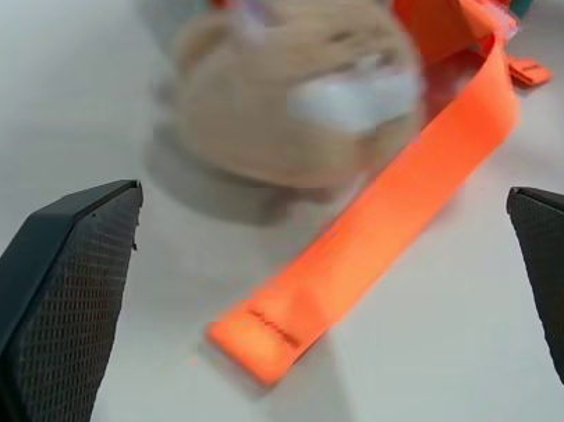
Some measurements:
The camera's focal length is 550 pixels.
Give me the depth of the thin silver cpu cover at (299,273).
Thin silver cpu cover not found.
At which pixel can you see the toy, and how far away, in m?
(294,88), 0.152 m
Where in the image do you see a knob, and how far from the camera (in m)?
Not in the image.
